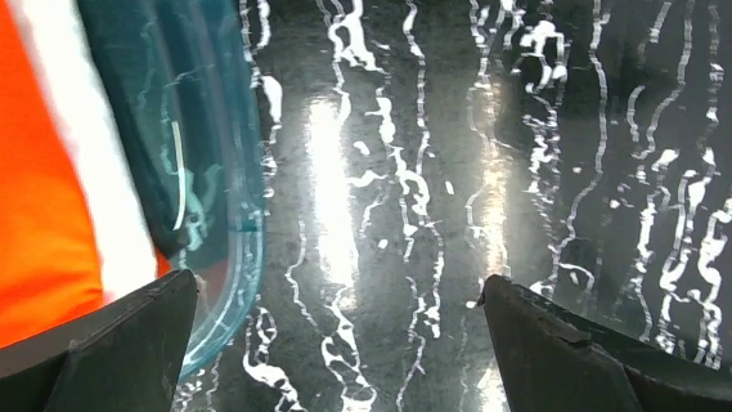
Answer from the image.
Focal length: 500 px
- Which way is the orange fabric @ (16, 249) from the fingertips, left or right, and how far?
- left: 149 mm
